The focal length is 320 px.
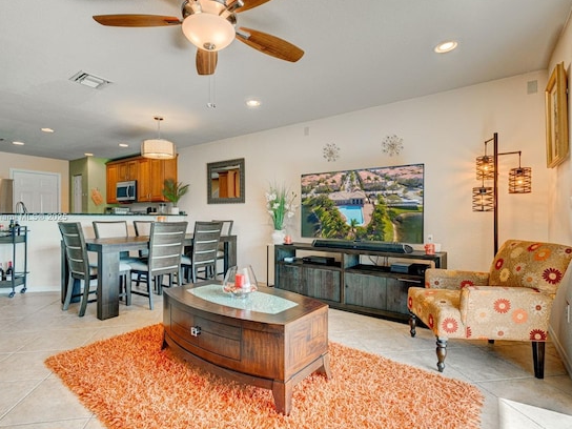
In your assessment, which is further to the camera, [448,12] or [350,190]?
[350,190]

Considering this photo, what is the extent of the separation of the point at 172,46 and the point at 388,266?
3.03 metres

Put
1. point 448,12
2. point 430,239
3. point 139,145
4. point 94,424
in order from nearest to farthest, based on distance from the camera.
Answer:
point 94,424
point 448,12
point 430,239
point 139,145

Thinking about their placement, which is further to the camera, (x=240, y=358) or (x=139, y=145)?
(x=139, y=145)

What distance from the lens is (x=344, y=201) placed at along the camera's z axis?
4045 millimetres

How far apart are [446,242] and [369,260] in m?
0.83

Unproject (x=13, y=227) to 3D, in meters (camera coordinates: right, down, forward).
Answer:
(-3.58, 0.17, 4.00)

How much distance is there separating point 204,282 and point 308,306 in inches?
41.2

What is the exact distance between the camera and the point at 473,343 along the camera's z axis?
271 cm

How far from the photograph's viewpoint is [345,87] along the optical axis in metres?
3.38

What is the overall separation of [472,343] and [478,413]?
1.10m

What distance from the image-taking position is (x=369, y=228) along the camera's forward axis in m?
3.85

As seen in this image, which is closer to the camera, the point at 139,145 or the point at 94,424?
the point at 94,424

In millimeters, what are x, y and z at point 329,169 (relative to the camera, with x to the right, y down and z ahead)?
(582, -605, 4380)

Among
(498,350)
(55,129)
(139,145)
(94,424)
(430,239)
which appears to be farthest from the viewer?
(139,145)

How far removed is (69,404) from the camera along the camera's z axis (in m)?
1.71

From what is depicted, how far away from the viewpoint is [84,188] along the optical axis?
23.1ft

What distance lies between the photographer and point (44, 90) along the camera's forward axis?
3.24 m

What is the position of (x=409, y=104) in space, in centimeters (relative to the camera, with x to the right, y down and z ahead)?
(141, -126, 377)

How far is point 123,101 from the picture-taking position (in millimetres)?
3584

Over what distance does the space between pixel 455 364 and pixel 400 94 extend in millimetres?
2697

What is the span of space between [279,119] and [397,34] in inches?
87.6

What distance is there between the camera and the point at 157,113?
402 centimetres
